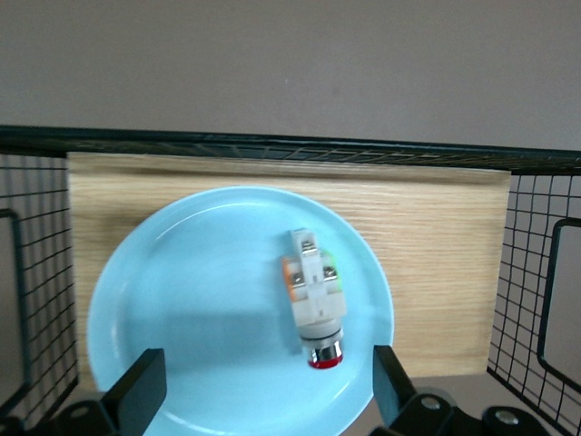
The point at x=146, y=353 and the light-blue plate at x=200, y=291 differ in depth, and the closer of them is the point at x=146, y=353.
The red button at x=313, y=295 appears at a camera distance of 20.0 centimeters.
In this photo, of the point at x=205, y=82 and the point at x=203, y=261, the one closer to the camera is the point at x=203, y=261.
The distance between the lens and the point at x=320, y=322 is 20.6 centimeters.
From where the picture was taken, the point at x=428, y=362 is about 26.4 centimeters away.
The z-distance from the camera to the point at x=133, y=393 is 12.0 centimeters.
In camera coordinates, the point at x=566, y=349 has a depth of 47.3 centimeters.
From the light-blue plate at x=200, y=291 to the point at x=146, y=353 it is 8.6 centimeters.
